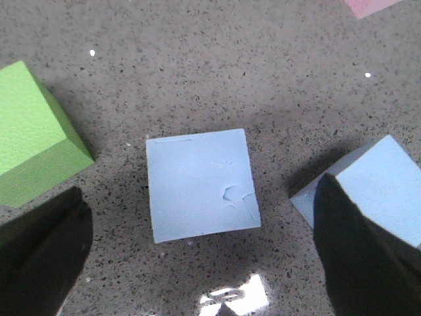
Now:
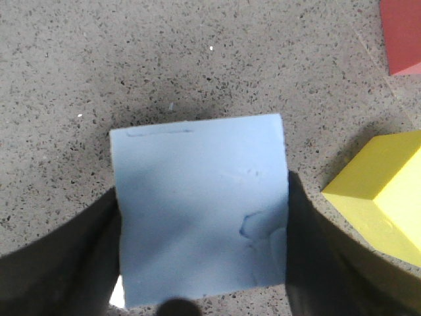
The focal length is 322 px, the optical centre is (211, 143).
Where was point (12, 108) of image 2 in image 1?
[212, 107]
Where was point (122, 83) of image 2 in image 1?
[299, 105]
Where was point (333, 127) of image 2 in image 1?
out of view
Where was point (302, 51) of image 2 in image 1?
out of view
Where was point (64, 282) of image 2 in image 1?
on the gripper
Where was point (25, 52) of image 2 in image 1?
[229, 68]
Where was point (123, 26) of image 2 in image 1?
[306, 63]
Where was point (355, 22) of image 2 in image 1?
out of view
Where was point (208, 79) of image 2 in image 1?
[370, 116]
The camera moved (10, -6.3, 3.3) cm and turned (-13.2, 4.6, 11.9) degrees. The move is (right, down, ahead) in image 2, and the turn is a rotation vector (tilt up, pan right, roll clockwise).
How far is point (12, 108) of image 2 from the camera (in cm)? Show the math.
In image 1: (212, 107)
Lens distortion: small
Without the rotation = (212, 107) rotated by (13.2, -4.6, -11.9) degrees = (170, 32)
Shift in x = 170 - 12 = 158 px
Pixels from centre = 170 - 211 = -41 px
Depth = (focal length × move right - pixels from centre × move ahead) / shift = (322 × 10 - (-41) × 3.3) / 158 = (3220 - (-135.3)) / 158 = 3355.3 / 158 = 21.2 cm
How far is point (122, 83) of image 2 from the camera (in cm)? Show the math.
In image 1: (299, 105)
Lens distortion: small
Without the rotation = (299, 105) rotated by (13.2, -4.6, -11.9) degrees = (258, 12)
Shift in x = 258 - 122 = 136 px
Pixels from centre = 258 - 211 = 47 px
Depth = (focal length × move right - pixels from centre × move ahead) / shift = (322 × 10 - 47 × 3.3) / 136 = (3220 - 155.1) / 136 = 3064.9 / 136 = 22.5 cm
